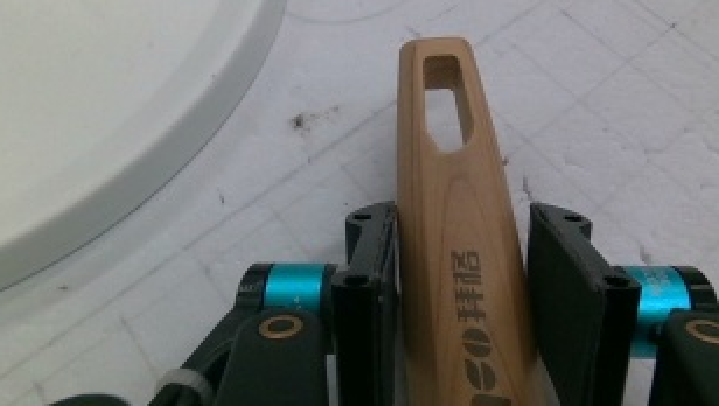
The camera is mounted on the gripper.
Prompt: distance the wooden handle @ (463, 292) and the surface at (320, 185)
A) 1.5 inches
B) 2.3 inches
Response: B

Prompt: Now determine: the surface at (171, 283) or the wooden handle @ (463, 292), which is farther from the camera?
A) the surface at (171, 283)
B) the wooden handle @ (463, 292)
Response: A

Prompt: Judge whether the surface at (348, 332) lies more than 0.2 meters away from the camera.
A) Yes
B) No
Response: B

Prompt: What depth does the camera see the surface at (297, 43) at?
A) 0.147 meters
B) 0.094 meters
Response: A

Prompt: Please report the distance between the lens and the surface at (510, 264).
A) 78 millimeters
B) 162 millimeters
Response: A

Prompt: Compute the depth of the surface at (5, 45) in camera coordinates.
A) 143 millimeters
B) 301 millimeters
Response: A

